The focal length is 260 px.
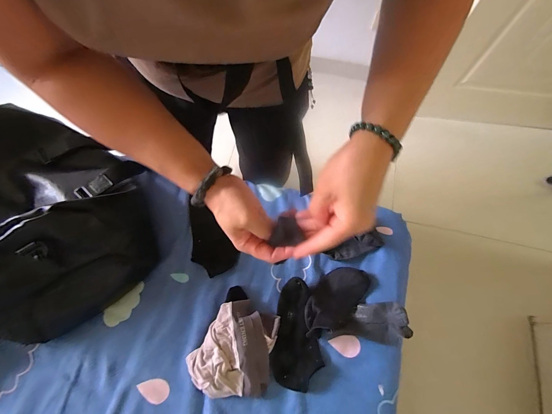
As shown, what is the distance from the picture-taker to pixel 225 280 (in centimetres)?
58.0

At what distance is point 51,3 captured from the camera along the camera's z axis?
0.187 m

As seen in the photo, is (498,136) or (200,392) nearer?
(200,392)

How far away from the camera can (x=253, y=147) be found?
66.7 cm

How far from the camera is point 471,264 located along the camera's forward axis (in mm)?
1426

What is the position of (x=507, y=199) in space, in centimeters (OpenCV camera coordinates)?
(113.5, -3.5, 128.7)

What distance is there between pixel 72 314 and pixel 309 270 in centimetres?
48.2

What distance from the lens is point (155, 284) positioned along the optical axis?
58.1cm

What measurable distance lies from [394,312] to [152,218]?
0.561 metres

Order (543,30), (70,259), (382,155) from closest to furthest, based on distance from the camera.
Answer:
(382,155) → (70,259) → (543,30)

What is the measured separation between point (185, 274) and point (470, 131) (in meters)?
1.605

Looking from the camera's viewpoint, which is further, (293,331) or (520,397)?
(520,397)

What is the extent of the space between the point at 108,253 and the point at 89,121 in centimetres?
32.9

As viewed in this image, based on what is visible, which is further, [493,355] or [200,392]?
[493,355]

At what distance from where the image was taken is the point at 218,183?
1.010ft

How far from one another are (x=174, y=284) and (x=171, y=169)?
0.366 meters

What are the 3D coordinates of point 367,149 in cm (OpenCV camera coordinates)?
(8.3, -5.3, 24.0)

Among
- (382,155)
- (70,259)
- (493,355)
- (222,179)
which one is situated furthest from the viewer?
(493,355)

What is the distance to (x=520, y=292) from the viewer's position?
4.062 feet

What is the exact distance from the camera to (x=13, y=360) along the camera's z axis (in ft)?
1.630

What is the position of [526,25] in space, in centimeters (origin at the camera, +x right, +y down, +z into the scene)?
(99.6, -72.4, 104.5)

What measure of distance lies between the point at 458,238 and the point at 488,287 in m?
0.290

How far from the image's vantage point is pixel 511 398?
1.115 m
